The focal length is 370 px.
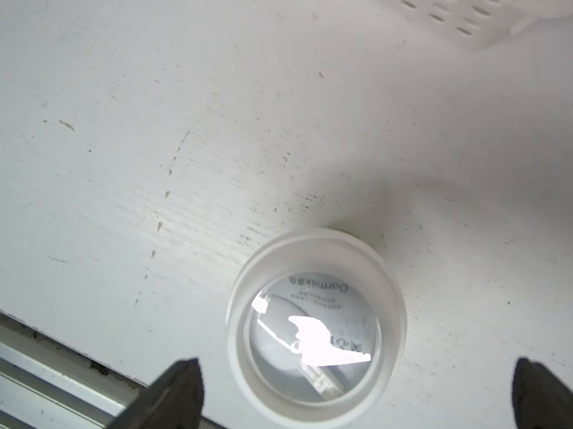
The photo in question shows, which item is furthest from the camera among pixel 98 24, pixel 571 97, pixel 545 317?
pixel 98 24

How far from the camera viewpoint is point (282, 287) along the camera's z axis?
5.82 inches

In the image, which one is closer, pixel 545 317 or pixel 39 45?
pixel 545 317

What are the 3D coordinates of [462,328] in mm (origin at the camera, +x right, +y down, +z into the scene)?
(102, 61, 206)

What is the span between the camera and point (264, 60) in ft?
0.681

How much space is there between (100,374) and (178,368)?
0.637 feet

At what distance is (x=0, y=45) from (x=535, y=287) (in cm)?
33.7

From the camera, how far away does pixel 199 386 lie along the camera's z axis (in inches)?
4.20

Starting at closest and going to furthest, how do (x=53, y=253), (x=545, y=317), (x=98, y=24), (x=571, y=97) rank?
(x=571, y=97) < (x=545, y=317) < (x=98, y=24) < (x=53, y=253)

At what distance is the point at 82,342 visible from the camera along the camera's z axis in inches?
10.23

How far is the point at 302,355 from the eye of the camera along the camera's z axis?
0.155 m

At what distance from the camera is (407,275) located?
20.9cm

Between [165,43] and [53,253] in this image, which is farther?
[53,253]

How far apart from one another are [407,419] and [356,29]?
0.213 meters

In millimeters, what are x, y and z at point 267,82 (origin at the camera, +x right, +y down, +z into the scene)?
(-10, -71, 209)

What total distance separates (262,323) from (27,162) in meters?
0.186

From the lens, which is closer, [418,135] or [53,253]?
[418,135]

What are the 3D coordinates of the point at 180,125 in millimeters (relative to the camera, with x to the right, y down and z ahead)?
(-59, -49, 224)

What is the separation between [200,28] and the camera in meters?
0.213

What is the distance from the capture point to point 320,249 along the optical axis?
0.463 ft

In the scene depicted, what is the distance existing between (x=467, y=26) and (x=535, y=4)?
50 millimetres

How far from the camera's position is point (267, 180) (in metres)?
0.218

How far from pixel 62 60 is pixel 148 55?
0.052m
